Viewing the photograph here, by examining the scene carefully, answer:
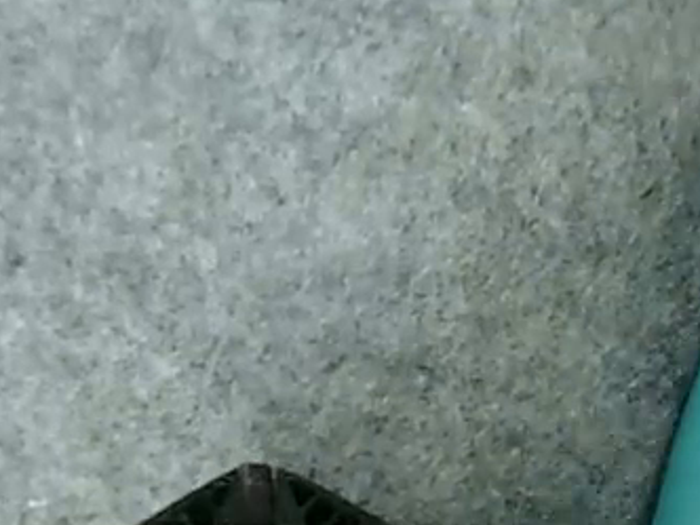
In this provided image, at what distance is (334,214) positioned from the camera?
5.03 inches

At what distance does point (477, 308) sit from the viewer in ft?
0.437

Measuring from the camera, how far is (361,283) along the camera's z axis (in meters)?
0.129

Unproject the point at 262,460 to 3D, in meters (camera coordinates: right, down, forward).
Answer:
(-0.012, 0.027, 0.129)

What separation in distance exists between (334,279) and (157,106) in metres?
0.032

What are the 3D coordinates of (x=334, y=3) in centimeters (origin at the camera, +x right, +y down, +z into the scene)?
(-0.2, -3.3, 12.5)

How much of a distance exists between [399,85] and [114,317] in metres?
0.048

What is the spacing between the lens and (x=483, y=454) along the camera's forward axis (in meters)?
0.135

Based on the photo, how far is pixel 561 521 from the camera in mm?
139

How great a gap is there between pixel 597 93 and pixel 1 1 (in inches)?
3.07

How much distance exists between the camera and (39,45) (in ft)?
0.388

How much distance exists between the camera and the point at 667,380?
5.52 inches

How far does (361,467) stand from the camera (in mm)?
132

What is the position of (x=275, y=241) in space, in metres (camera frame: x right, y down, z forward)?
(-0.010, -0.003, 0.126)

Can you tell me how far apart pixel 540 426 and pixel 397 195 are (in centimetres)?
3.9

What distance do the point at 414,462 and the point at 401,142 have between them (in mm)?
44

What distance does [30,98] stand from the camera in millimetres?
119

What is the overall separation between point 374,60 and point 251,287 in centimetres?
3.4
